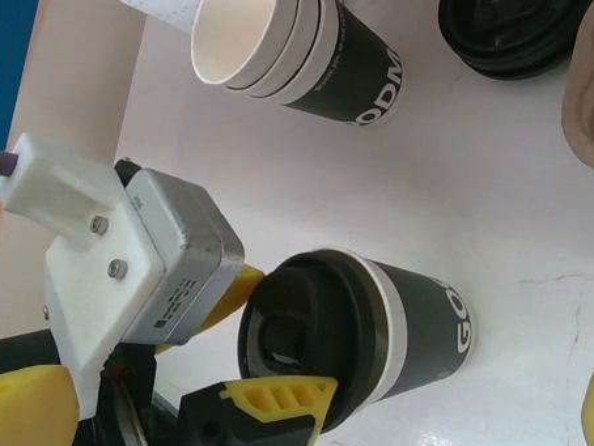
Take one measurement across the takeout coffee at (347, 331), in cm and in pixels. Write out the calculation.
True size ≈ 10.7 cm
Edge pixels: (265, 278), (427, 383)
Size in pixels = √((427 - 265)² + (383 - 278)²) = 193 px
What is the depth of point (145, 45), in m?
0.737
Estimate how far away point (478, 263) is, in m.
0.328
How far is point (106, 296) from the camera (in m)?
0.145
